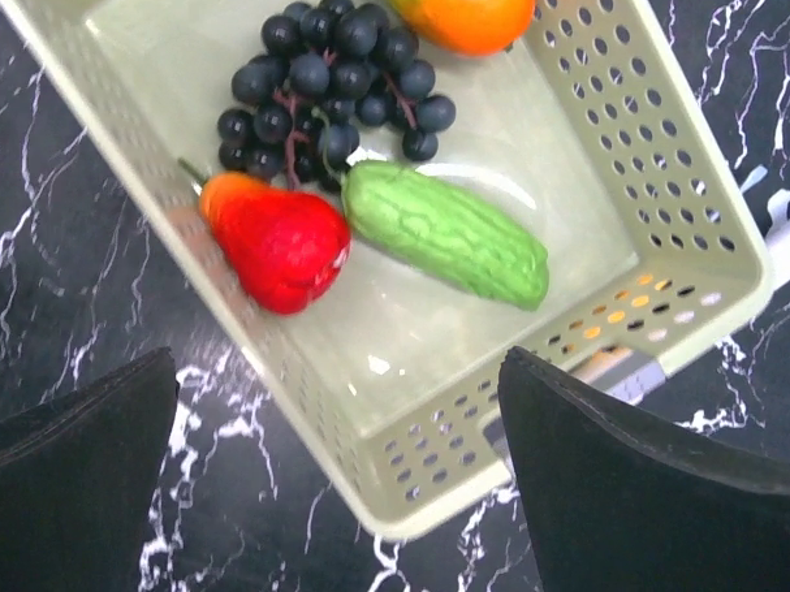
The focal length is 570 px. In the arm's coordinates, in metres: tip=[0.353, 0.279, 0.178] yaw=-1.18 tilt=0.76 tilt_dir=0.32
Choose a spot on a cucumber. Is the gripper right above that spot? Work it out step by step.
Cucumber: pixel (417, 215)
Where the gripper would land: (318, 300)
Error right in the picture ~ 0.044 m
Error up in the picture ~ 0.038 m
Picture right, in the arm's axes = (cos(yaw), sin(yaw)) = (cos(-1.18), sin(-1.18)) = (0.381, -0.925)
Picture up, in the arm's axes = (-sin(yaw), cos(yaw)) = (0.925, 0.381)
Move = error right * picture right + error up * picture up = 0.044 * (0.381, -0.925) + 0.038 * (0.925, 0.381) = (0.052, -0.026) m
Goal = tip + move = (0.353, 0.279) + (0.052, -0.026) = (0.405, 0.253) m
Distance to move = sqrt(0.052**2 + (-0.026)**2) = 0.058 m
Lined up (within 0.02 m)? 0.058 >= 0.02, so no
